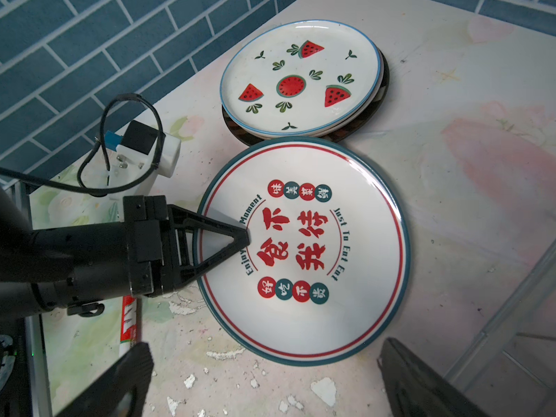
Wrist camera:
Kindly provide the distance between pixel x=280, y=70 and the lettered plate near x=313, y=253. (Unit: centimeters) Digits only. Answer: 25.5
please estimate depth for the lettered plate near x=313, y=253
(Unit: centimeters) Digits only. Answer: 23.6
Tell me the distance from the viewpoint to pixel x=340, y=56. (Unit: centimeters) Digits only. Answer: 33.8
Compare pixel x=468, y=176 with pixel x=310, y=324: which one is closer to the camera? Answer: pixel x=310, y=324
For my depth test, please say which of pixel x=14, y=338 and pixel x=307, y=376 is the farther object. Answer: pixel x=14, y=338
